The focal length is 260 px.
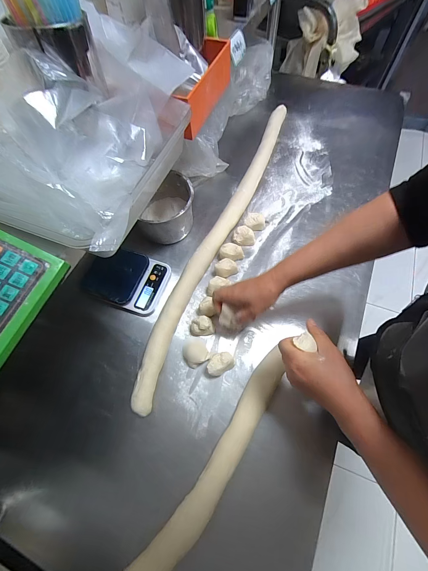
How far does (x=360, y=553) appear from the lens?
3.099 feet

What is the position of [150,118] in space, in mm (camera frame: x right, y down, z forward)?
(-101, -267, 411)

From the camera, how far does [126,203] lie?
313 millimetres

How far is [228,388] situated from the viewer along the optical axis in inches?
20.11

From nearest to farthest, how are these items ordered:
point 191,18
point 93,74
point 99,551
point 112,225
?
point 112,225
point 93,74
point 191,18
point 99,551

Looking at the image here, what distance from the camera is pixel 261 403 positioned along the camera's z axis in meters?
0.463

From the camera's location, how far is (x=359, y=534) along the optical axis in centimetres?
96.5

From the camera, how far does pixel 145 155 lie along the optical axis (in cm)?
38.1

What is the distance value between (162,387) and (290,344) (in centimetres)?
28.5

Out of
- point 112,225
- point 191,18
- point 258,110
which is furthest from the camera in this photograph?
point 258,110

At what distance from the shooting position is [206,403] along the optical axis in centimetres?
50.0

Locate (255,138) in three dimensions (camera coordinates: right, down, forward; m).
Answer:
(0.149, -0.534, 0.931)

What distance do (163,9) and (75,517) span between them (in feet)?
3.230

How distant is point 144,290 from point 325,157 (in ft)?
2.155

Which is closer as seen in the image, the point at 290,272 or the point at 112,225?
the point at 112,225

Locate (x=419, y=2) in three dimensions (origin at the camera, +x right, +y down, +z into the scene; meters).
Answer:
(1.270, -1.743, 1.584)

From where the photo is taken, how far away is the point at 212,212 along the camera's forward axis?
0.705 meters

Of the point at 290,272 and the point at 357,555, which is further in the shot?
the point at 357,555

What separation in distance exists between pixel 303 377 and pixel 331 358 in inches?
1.82

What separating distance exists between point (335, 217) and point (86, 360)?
69.0 centimetres

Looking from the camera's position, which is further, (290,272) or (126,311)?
(126,311)

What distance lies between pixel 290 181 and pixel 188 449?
2.322 ft

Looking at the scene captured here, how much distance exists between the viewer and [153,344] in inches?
20.51
